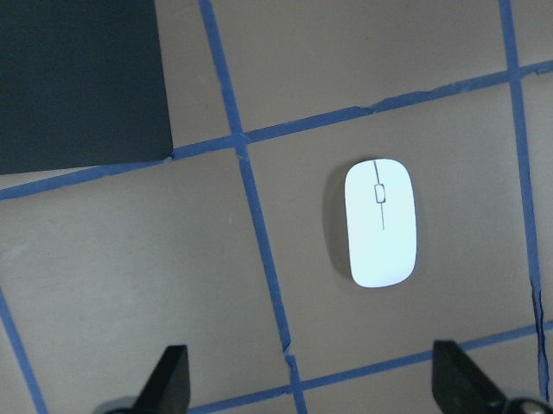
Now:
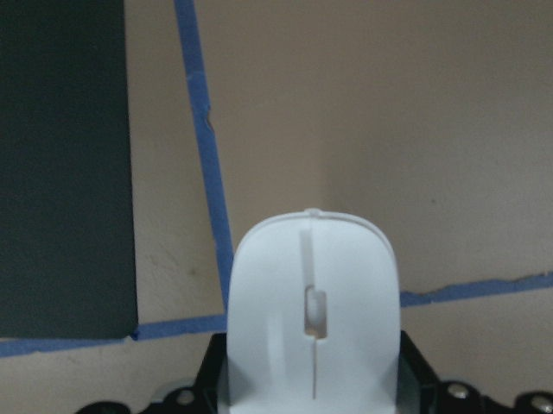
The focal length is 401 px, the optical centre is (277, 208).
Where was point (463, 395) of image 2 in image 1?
on the gripper
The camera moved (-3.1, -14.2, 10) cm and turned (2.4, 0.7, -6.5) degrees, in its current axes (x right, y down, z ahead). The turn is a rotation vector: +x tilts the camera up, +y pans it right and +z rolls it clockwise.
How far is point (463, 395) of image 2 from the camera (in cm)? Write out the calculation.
In image 1: it moves with the camera, so can't triangulate
Estimated depth ≈ 10.6 cm
